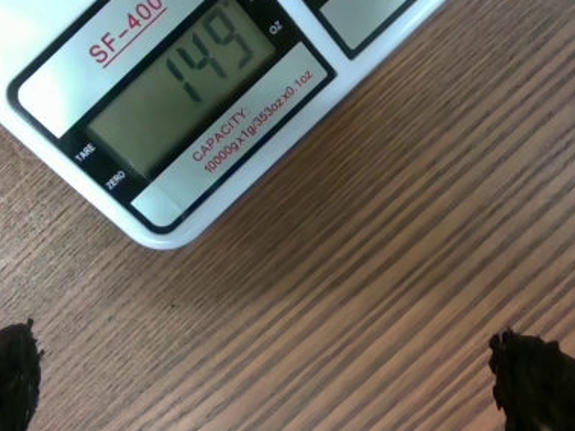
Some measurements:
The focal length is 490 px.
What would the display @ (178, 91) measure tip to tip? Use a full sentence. At full length, the display @ (178, 91) measures close to 5.0 cm.
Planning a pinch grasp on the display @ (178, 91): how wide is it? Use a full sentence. The true width of the display @ (178, 91) is 1.9 cm.
